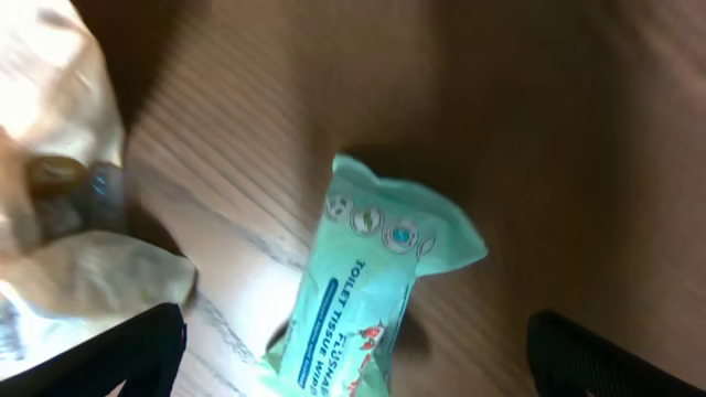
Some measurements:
Query: Looking at the gripper, is the small teal pack off to its left or its right? Tell me briefly.
Result: I'd say right.
Query: Robot self-check: advance 2 centimeters in gripper direction; still short of the small teal pack? Answer yes or no.
Result: yes
